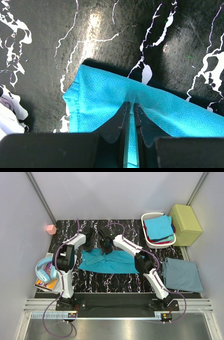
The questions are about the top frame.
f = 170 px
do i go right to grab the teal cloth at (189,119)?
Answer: Yes
